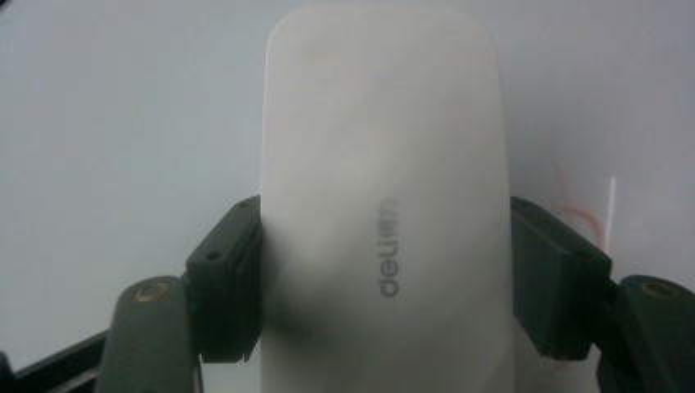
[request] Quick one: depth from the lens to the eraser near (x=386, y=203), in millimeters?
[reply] 86mm.
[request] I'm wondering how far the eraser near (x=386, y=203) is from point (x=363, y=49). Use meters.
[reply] 0.040m.
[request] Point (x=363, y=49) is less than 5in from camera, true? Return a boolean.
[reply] True
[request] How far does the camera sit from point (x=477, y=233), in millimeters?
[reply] 86mm.
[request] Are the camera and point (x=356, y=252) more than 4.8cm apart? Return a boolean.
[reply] True
